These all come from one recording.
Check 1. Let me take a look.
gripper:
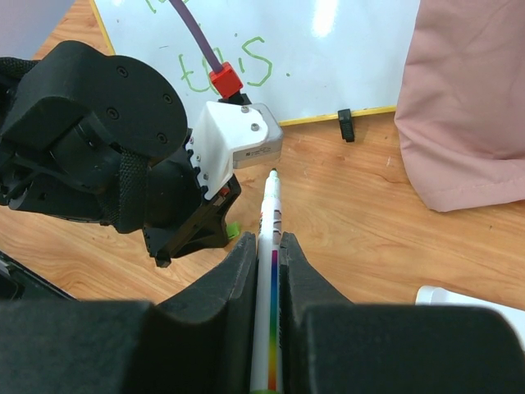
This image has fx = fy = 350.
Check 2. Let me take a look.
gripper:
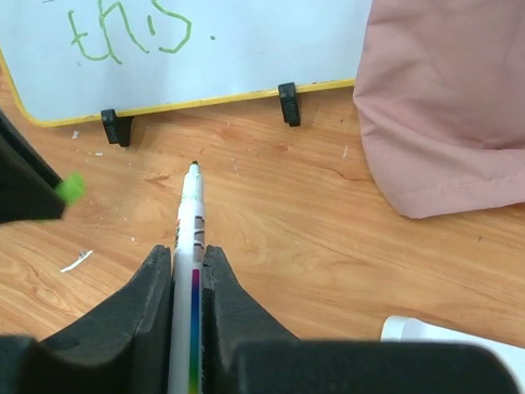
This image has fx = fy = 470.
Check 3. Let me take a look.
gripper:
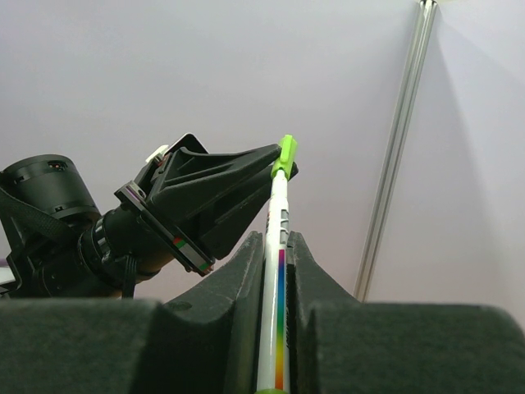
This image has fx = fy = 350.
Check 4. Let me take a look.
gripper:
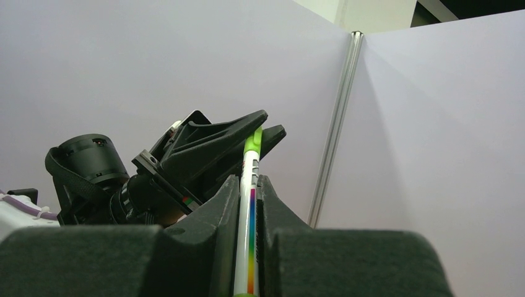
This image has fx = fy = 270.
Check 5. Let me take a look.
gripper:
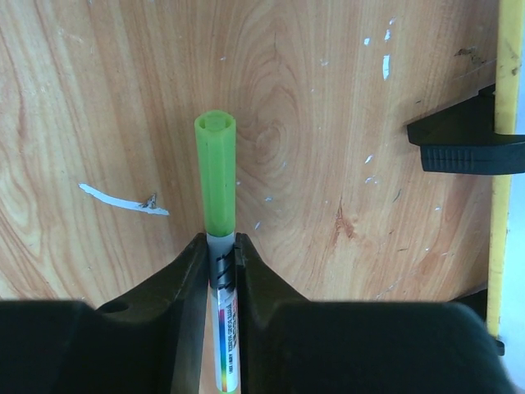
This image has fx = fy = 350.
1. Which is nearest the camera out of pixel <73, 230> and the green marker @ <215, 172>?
That would be the green marker @ <215, 172>.
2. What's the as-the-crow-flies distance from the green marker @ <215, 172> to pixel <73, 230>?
The distance is about 6.4 centimeters.
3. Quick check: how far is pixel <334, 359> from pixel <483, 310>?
The distance is about 24.4 centimeters.
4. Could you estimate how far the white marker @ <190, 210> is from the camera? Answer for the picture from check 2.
About 16.3 centimeters from the camera.
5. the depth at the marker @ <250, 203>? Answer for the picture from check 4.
I'd say 12.0 centimeters.
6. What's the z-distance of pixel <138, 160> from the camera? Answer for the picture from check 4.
It's 18.4 centimeters away.
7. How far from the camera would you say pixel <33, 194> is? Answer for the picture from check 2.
I'd say 25.4 centimeters.
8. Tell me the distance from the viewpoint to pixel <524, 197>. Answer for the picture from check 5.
That's 14.0 centimeters.
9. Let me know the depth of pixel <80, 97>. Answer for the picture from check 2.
The depth is 40.5 centimeters.
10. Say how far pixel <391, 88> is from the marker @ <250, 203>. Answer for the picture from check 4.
My estimate is 76.6 centimeters.
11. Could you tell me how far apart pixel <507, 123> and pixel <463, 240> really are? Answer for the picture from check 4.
I get 27.6 centimeters.
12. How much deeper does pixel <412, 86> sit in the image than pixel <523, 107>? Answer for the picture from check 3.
Just about 19.8 centimeters.
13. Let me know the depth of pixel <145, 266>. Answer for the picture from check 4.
About 3.4 centimeters from the camera.
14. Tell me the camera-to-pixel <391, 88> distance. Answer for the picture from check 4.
75.7 centimeters or so.
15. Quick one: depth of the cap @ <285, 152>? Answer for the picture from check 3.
20.9 centimeters or so.
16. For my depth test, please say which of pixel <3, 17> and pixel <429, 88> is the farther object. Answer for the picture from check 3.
It's pixel <429, 88>.
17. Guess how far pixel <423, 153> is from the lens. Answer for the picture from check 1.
It's about 30.6 centimeters away.
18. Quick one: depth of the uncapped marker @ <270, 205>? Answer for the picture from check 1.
Roughly 16.6 centimeters.
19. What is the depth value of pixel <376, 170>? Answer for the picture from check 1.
Maybe 35.9 centimeters.
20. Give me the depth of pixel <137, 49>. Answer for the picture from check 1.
It's roughly 40.3 centimeters from the lens.
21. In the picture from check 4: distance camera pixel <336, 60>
It's 87.5 centimeters away.
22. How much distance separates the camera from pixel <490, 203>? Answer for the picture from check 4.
Approximately 57.0 centimeters.
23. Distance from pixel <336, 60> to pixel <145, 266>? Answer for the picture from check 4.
93.1 centimeters
